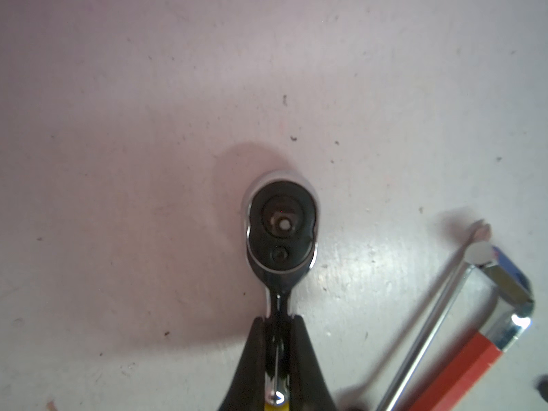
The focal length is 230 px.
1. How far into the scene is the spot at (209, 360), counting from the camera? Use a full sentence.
Seen from the camera, the spot at (209, 360) lies at a depth of 10.2 centimeters.
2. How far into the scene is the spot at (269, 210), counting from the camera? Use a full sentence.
Seen from the camera, the spot at (269, 210) lies at a depth of 7.7 centimeters.
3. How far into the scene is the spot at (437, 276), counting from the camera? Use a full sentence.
Seen from the camera, the spot at (437, 276) lies at a depth of 10.2 centimeters.
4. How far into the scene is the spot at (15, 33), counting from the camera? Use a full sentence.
Seen from the camera, the spot at (15, 33) lies at a depth of 6.8 centimeters.
